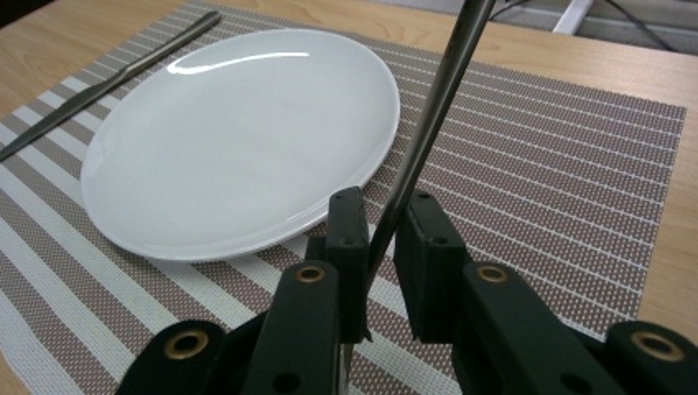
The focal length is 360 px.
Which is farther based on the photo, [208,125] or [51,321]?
[208,125]

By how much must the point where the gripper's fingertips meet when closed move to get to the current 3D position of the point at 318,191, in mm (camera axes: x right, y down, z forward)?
(-25, -10, 86)

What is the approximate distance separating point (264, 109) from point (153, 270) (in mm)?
126

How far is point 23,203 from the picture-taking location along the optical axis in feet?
0.771

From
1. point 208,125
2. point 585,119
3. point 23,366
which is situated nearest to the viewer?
point 23,366

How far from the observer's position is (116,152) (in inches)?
9.24

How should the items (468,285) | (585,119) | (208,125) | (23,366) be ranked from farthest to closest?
(208,125) > (585,119) > (23,366) > (468,285)

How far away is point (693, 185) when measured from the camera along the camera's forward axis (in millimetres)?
172

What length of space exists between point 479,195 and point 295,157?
0.108 meters

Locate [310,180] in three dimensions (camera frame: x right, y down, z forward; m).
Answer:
(-0.022, -0.010, 0.205)

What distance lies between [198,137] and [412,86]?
0.150m

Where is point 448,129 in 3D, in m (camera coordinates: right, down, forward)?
(0.061, -0.041, 0.217)

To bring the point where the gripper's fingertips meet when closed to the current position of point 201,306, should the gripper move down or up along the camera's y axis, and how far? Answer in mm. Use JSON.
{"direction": "down", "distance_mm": 46}

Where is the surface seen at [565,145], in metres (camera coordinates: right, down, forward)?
(0.120, -0.029, 0.197)

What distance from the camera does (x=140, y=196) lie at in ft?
0.698

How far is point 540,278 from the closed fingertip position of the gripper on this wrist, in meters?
0.092

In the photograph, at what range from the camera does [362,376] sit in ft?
0.472

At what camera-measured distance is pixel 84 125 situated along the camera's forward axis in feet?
0.911

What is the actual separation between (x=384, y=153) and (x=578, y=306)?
0.361ft

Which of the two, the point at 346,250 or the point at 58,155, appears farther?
the point at 58,155

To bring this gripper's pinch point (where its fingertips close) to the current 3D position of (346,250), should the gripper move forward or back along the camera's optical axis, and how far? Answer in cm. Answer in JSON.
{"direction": "back", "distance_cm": 3.7}

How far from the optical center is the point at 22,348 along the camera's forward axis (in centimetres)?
17.3

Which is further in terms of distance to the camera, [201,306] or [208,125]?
[208,125]

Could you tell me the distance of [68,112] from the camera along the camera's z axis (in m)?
0.286

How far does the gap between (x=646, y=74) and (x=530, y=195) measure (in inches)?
4.91

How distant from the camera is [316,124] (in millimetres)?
233

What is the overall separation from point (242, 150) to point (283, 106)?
0.147 ft
